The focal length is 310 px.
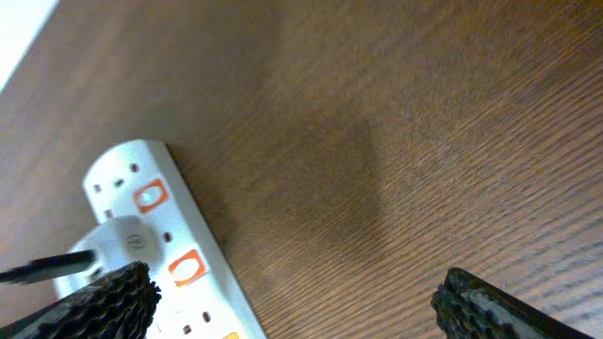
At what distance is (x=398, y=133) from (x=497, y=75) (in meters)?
0.055

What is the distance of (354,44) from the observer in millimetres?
184

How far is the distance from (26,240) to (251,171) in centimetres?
28.1

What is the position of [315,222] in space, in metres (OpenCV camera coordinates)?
(0.010, 0.033, 0.187)

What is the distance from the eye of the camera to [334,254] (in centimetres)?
18.1

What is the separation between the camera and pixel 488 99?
155 millimetres

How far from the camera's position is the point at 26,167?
32.1cm

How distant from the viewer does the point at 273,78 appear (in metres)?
0.206

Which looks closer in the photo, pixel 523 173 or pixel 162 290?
pixel 523 173

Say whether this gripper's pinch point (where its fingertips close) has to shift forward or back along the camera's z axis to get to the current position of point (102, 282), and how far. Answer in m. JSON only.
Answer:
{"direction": "back", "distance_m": 0.018}

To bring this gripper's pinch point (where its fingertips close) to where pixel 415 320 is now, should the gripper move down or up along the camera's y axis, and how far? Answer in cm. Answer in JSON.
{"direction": "down", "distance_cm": 4.6}

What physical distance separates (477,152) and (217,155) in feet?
0.535

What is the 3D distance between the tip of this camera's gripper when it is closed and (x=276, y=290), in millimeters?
109

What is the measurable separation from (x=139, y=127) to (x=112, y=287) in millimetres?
209

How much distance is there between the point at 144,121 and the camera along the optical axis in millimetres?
254

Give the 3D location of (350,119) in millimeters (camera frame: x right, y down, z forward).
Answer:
(31, -29, 182)

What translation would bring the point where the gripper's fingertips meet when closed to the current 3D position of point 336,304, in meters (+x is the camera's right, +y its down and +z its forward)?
(0.023, 0.045, 0.084)

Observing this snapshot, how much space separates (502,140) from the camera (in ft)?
0.496

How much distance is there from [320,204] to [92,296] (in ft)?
0.430

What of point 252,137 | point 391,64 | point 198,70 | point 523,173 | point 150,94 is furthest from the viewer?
point 150,94

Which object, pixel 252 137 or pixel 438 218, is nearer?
pixel 438 218

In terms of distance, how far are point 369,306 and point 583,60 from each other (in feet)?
0.526

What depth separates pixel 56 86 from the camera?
0.309m

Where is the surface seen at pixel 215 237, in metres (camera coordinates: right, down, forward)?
(-0.059, 0.049, 0.216)

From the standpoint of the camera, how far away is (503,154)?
0.494 ft

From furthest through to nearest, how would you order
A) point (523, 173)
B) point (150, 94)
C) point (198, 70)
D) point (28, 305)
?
point (28, 305), point (150, 94), point (198, 70), point (523, 173)
